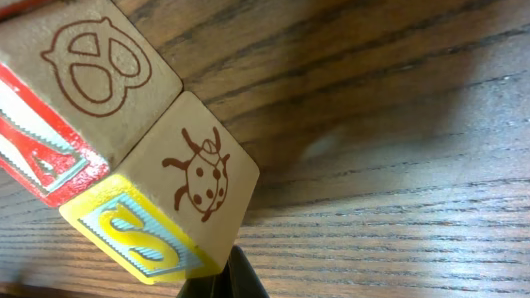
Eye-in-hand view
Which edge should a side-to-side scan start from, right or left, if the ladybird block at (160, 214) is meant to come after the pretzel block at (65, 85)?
Left
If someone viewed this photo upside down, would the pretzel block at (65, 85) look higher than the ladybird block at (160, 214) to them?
No
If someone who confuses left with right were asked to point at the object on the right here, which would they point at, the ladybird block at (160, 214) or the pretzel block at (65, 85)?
The pretzel block
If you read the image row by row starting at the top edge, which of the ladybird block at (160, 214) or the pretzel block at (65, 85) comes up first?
The pretzel block
